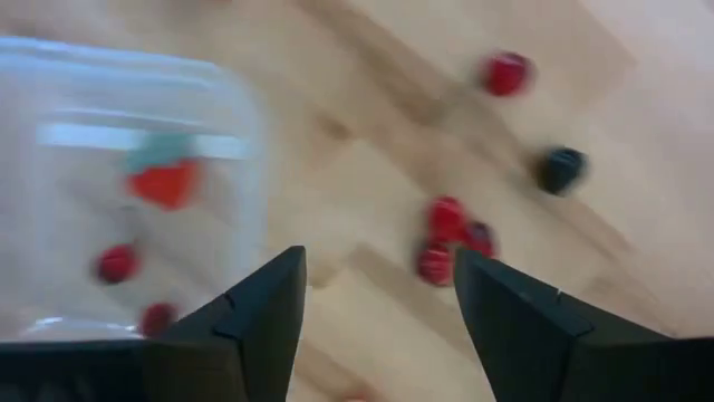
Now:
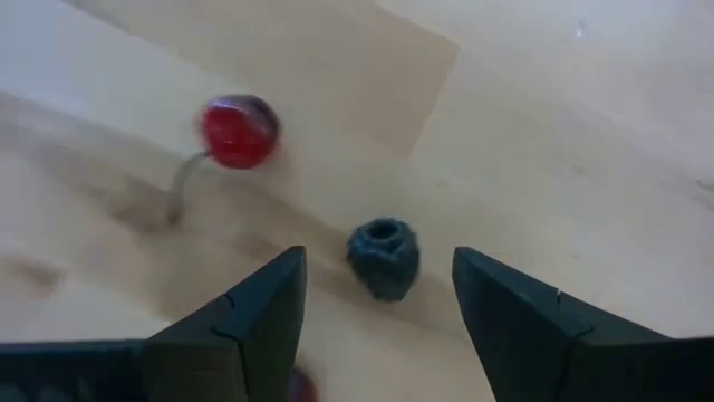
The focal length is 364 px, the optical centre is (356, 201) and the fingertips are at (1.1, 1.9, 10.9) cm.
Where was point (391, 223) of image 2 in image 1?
[573, 151]
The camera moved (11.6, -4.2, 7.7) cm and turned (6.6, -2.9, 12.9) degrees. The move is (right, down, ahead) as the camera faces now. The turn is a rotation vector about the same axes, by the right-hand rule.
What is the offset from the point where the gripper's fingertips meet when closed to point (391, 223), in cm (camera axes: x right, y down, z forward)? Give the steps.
In image 1: (573, 151)
Lens distortion: small
Without the rotation = (573, 151) rotated by (-6.6, 2.9, -12.9) degrees = (582, 142)
Disparity in x = 582 - 391 = 191 px
Pixels from centre = 582 - 356 = 226 px
Depth = (focal length × move right - pixels from centre × move ahead) / disparity = (364 × 11.6 - 226 × 7.7) / 191 = (4222.4 - 1740.2) / 191 = 2482.2 / 191 = 13.0 cm
Right of the camera = (x - centre x) × depth / focal length = (391 - 356) × 13.0 / 364 = 1.2 cm
Down from the camera = (y - centre y) × depth / focal length = (223 - 201) × 13.0 / 364 = 0.8 cm
From the fingertips = (right, down, depth) - fingertips = (1.2, 0.8, 13.0) - (1.1, 1.9, 10.9) = (0.1, -1.1, 2.1) cm
If I closed now, would that point be between the fingertips? no
